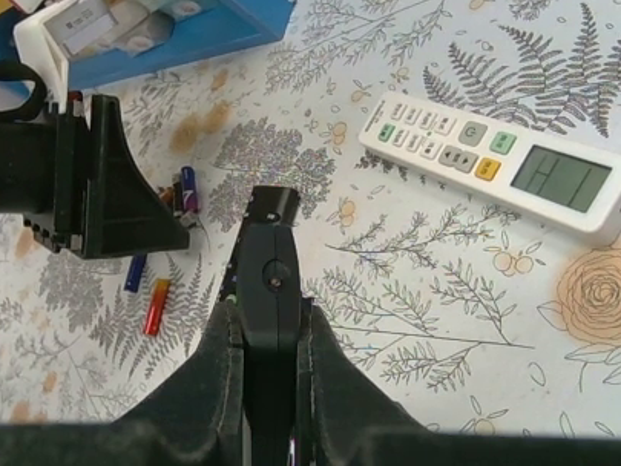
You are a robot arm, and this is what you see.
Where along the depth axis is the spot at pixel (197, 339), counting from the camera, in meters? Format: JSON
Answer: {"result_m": 0.409}
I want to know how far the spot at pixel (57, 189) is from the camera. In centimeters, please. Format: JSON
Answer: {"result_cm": 34.5}
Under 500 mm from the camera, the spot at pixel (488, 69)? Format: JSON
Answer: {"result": true}
